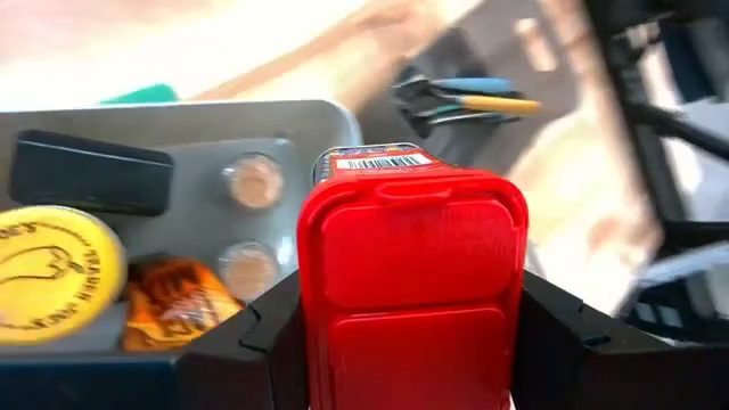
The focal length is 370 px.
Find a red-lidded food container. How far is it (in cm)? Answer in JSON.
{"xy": [411, 284], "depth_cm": 7.1}
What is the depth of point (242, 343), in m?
0.060
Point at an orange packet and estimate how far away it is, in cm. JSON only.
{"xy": [177, 302], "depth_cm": 19.5}
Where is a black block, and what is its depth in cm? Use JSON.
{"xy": [92, 171], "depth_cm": 15.9}
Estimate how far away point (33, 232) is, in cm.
13.0
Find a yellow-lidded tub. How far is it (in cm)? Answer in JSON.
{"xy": [51, 273], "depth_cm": 13.2}
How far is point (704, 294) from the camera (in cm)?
64.0
